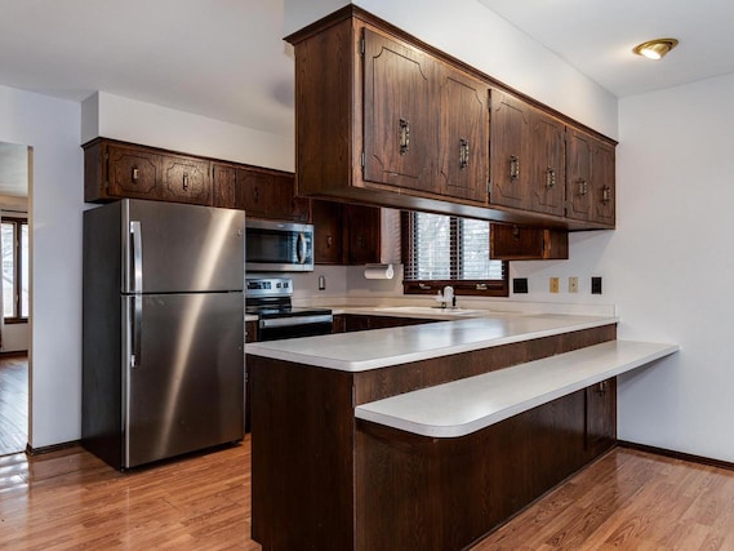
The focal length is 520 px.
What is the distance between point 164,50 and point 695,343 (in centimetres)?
368

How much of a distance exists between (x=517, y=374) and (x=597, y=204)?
1656mm

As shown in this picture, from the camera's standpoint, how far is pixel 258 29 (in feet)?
8.58

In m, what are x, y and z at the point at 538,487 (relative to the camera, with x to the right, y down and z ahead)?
(0.90, 1.11, 2.74)

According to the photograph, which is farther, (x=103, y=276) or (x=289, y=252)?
(x=289, y=252)

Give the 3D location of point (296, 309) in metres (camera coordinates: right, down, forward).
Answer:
(-0.62, 0.29, 4.46)

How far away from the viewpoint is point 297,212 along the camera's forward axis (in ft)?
14.9

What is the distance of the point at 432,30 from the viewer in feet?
6.84

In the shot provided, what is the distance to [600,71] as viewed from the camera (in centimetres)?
315

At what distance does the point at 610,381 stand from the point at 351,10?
3.02 m

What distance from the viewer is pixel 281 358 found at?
6.49ft

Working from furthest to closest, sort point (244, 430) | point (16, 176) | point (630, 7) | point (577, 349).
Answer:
point (16, 176) > point (244, 430) > point (577, 349) > point (630, 7)

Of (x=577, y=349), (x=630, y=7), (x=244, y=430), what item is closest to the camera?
(x=630, y=7)

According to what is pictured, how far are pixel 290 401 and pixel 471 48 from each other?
1.69 m

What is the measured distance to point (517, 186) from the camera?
8.60 feet

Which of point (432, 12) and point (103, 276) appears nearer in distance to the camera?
point (432, 12)

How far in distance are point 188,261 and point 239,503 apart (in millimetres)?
1527

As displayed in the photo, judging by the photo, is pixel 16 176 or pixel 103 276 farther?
pixel 16 176

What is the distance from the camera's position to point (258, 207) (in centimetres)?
424

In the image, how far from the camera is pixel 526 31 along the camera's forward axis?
102 inches

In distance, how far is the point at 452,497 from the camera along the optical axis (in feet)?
7.12

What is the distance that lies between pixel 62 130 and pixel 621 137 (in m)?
3.91

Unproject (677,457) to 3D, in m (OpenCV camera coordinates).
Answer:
(2.02, 1.18, 3.40)
